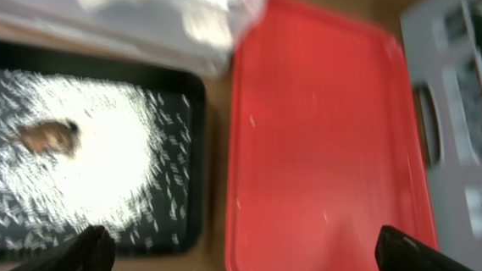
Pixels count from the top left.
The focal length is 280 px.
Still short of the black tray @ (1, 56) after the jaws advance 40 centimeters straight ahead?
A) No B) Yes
A
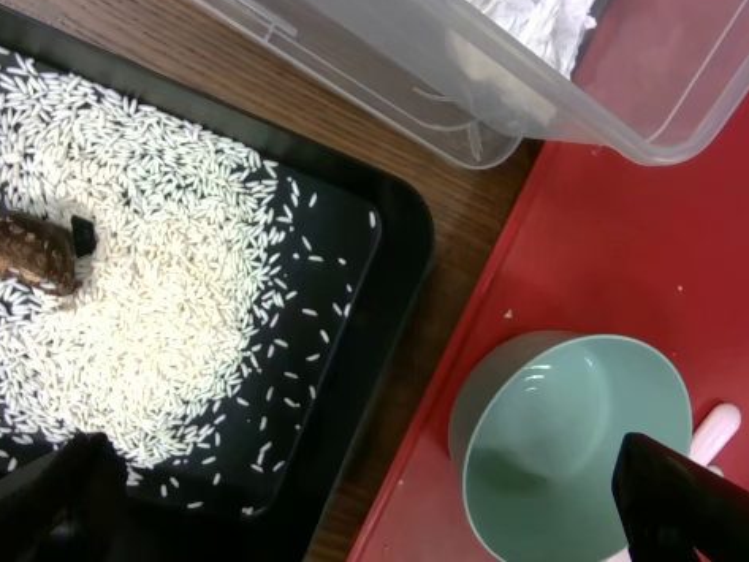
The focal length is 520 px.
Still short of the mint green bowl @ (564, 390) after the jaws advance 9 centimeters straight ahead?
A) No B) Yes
B
